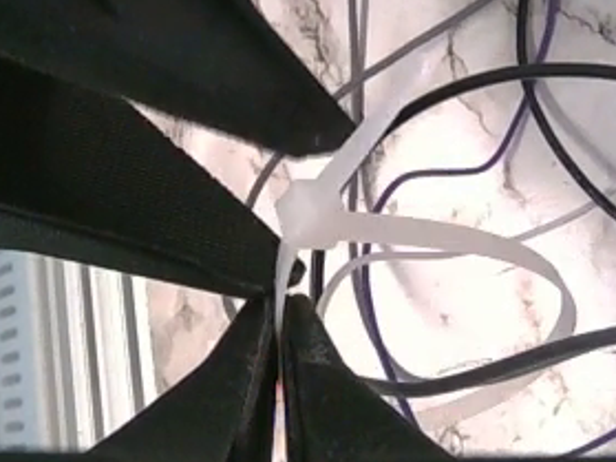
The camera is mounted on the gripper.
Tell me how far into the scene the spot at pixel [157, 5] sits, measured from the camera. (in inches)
I'd estimate 4.8 in.
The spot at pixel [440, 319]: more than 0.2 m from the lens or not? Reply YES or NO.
YES
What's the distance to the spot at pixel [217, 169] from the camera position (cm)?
Depth: 31.5 cm.
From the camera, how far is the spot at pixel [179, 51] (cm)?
11.6 cm from the camera.
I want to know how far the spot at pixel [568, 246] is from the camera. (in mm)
Estimated at 223 mm.
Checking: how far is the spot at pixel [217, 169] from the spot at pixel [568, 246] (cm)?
Roughly 13.8 cm.
